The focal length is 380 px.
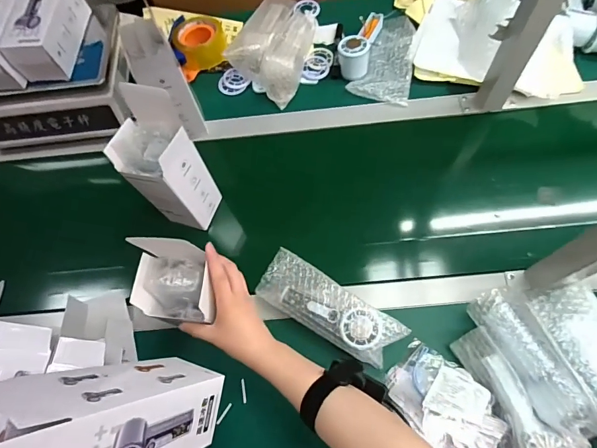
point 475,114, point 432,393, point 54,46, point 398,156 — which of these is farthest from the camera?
point 398,156

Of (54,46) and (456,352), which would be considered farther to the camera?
(54,46)

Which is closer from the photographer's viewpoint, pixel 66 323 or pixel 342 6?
pixel 66 323

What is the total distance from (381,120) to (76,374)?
24.61 inches

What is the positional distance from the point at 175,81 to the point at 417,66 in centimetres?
44.9

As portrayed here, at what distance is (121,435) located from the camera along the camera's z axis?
0.281 meters

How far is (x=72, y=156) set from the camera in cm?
89.8

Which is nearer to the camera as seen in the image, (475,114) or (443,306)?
(443,306)

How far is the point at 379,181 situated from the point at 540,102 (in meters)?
0.317

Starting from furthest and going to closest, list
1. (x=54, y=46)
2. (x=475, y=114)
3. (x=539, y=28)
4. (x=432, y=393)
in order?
(x=475, y=114), (x=54, y=46), (x=539, y=28), (x=432, y=393)

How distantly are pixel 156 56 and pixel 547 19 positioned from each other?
552 mm

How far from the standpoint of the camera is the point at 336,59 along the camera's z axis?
0.759 meters

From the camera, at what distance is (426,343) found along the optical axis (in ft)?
1.840

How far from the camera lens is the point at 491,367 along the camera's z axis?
0.489 metres

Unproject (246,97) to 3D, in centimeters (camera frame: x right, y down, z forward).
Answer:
(-10.2, -24.8, 77.3)

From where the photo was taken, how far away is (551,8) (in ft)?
1.690

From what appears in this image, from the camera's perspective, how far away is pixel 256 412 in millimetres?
539

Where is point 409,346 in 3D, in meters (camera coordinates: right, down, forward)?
(0.166, 0.183, 0.552)

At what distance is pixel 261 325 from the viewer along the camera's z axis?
1.477 feet

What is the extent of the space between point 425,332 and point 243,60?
0.589 m

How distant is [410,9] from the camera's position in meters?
0.798

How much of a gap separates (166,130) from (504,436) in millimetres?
594

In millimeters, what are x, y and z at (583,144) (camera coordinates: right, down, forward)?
(660, -181, 871)
